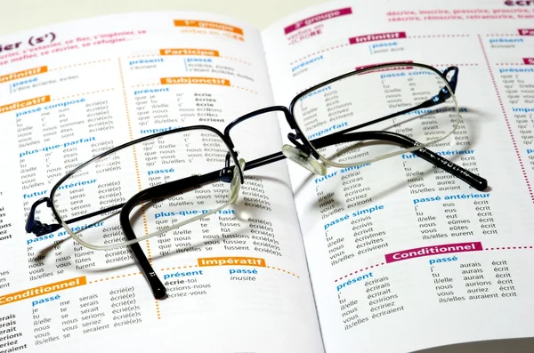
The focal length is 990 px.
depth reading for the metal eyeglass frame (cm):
29.8
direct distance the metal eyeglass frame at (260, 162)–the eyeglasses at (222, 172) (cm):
1.4
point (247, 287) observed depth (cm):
27.8
